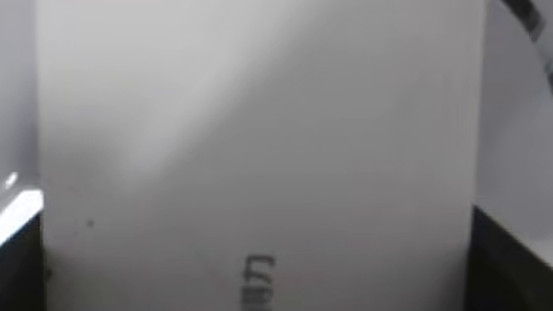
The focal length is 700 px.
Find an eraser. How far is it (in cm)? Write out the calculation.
Position in the image: (256, 70)
Edges: (40, 157), (475, 157)
Apparent size = 475 − 40 = 435 px
True size ≈ 6.1 cm
Distance from the camera = focal length × true size ÷ apparent size = 700 × 6.1 ÷ 435 = 9.8 cm
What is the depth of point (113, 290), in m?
0.098
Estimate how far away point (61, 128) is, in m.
0.096
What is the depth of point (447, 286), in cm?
10.0
